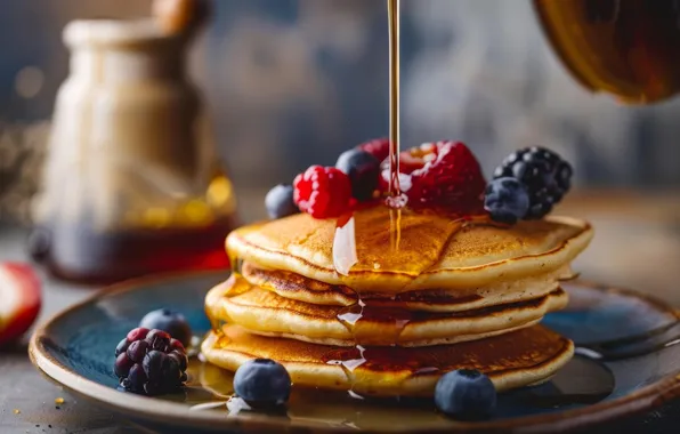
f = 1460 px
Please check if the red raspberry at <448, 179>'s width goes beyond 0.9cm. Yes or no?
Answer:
yes
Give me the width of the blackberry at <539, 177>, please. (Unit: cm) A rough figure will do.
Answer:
approximately 2cm
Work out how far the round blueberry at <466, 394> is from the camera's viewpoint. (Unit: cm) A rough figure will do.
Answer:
approximately 35cm
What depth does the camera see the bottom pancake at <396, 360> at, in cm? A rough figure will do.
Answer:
approximately 38cm
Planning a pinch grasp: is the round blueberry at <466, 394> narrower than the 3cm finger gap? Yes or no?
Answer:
yes
